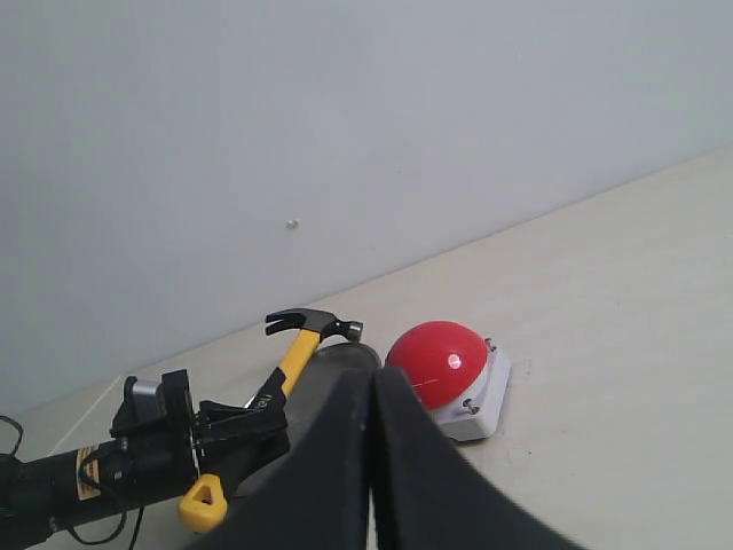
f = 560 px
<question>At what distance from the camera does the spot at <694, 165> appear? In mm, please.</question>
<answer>583 millimeters</answer>
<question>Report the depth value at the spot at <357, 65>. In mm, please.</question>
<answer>614 millimeters</answer>
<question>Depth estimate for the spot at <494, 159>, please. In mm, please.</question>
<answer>644 millimeters</answer>
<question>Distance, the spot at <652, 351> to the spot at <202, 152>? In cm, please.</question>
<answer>55.3 centimeters</answer>
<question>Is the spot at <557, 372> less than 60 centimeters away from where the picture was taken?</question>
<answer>yes</answer>
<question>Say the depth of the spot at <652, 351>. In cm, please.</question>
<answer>40.7 centimeters</answer>
